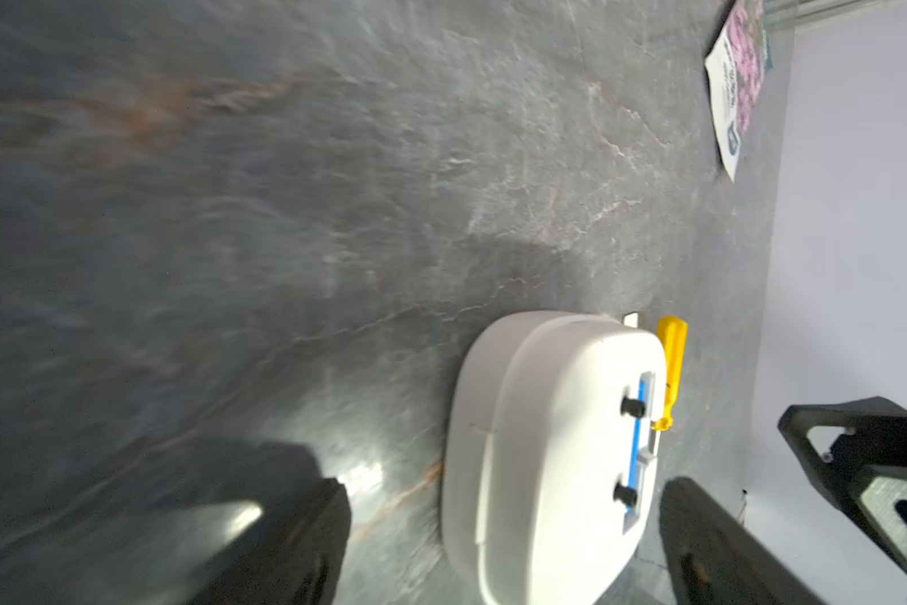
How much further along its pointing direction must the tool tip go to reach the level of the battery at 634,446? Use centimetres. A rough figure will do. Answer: ~4 cm.
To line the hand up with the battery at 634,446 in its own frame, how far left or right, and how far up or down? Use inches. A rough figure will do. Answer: Right: 2 in, down: 1 in.
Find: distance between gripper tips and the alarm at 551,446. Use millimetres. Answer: ~19 mm.
